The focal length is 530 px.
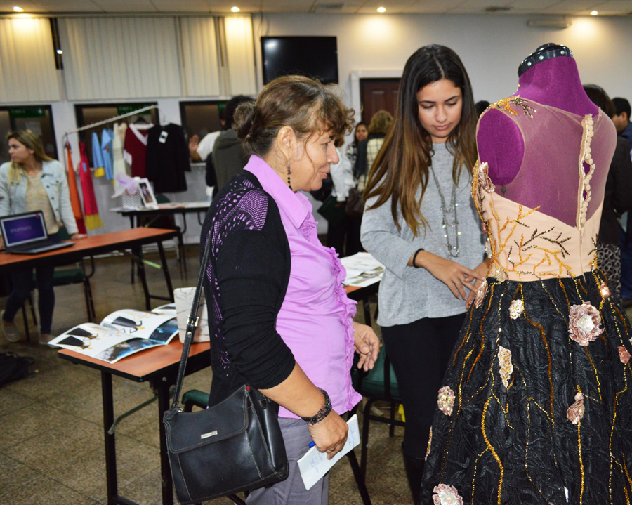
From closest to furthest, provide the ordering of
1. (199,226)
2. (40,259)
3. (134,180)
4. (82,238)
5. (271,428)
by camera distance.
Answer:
(271,428) → (40,259) → (82,238) → (134,180) → (199,226)

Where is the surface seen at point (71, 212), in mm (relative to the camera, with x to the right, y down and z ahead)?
(-1976, -324, 4254)

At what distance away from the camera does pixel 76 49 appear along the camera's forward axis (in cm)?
728

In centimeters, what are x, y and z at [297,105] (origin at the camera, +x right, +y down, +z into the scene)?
(-4, -30, 107)

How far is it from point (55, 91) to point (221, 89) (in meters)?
2.28

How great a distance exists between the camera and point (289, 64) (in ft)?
25.3

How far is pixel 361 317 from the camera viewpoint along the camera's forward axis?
13.6 feet

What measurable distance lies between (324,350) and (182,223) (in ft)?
23.6

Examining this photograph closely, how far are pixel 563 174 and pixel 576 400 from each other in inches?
17.7

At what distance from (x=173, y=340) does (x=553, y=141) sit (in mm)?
1352

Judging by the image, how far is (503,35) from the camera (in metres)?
8.38

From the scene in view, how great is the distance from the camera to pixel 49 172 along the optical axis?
4051mm

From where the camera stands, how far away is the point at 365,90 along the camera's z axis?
8.02 m

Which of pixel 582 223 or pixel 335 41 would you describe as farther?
pixel 335 41

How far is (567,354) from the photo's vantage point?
3.40ft

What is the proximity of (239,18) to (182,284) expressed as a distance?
13.8 feet

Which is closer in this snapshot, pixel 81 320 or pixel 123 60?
pixel 81 320

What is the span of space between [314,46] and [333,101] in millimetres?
7158

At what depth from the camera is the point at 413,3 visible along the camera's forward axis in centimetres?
744

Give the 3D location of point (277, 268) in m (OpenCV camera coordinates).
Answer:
(-0.07, 0.03, 0.96)

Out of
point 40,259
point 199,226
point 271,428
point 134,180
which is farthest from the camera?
point 199,226

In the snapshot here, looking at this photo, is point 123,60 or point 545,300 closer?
point 545,300

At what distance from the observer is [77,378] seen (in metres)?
3.33
